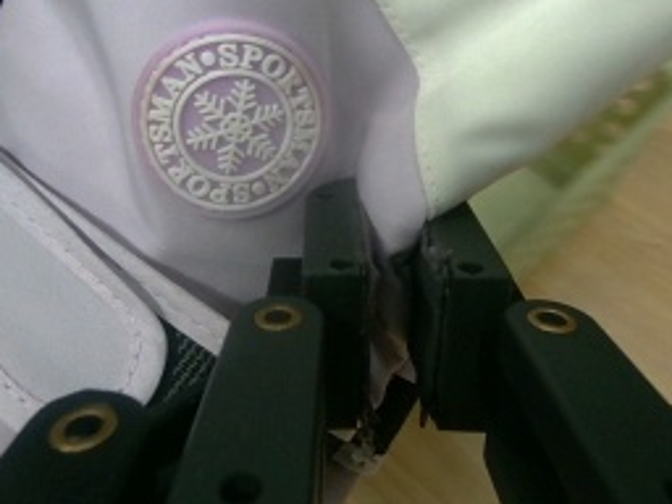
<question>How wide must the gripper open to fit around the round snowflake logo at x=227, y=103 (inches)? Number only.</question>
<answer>1.1</answer>
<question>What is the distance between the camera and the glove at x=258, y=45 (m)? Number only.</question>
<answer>0.088</answer>
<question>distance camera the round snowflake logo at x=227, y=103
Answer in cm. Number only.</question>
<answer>9.0</answer>
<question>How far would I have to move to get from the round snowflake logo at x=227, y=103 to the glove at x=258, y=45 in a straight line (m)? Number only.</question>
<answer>0.010</answer>
